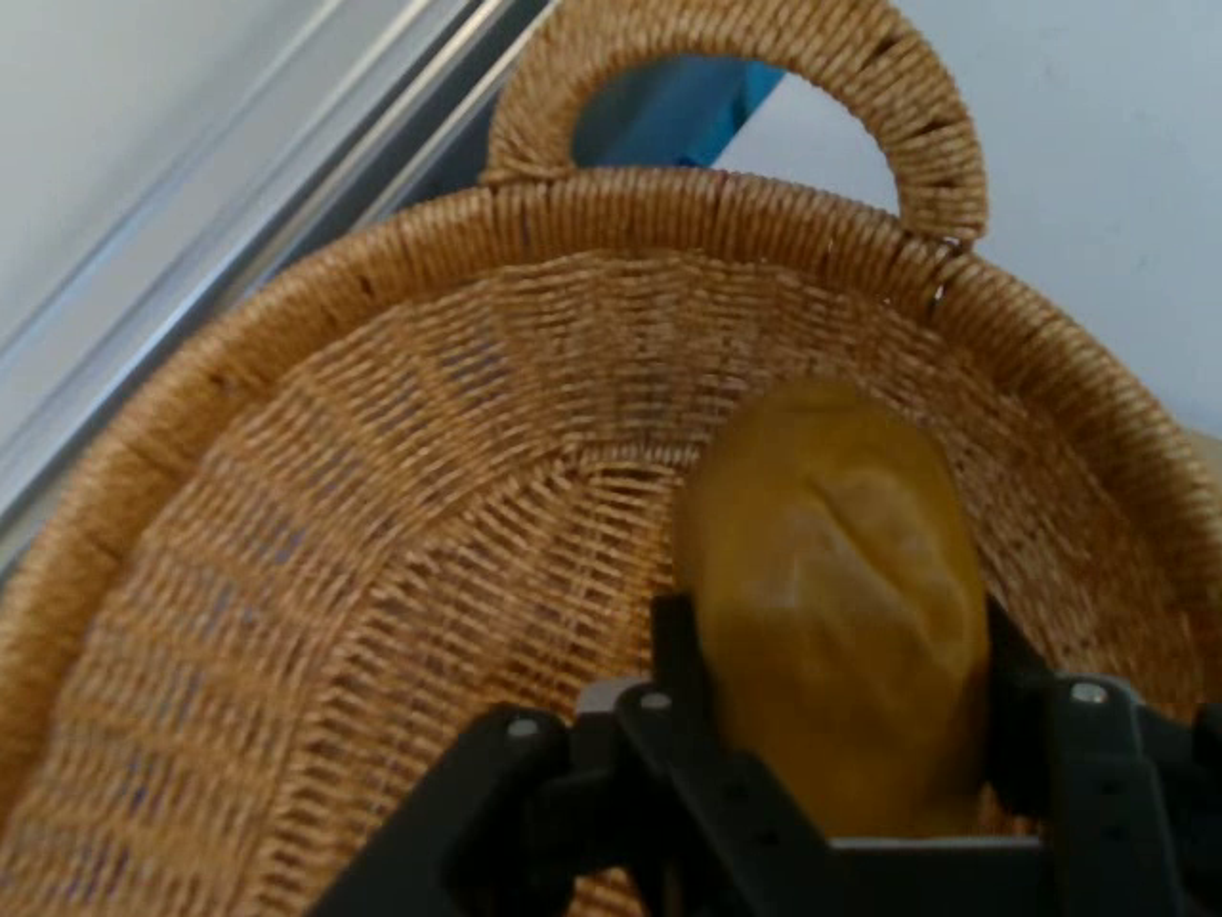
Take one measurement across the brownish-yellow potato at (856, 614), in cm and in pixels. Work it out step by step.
True size ≈ 3.9 cm
Edges: (706, 656), (980, 580)
Size in the image = √((980 − 706)² + (656 − 580)²) = 284 px
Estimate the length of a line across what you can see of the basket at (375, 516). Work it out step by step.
True size ≈ 22.4 cm
Edges: (36, 546), (1060, 314)
Size in the image = √((1060 − 36)² + (546 − 314)²) = 1050 px
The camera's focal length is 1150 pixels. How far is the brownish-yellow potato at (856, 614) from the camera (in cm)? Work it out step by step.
Distance from the camera = focal length × true size ÷ size in the image = 1150 × 3.9 ÷ 284 = 15.8 cm
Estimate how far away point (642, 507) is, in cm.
30.2
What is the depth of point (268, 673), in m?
0.28
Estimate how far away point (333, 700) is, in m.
0.29
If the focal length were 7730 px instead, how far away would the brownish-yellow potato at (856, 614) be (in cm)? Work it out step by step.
Distance from the camera = focal length × true size ÷ size in the image = 7730 × 3.9 ÷ 284 = 106.2 cm
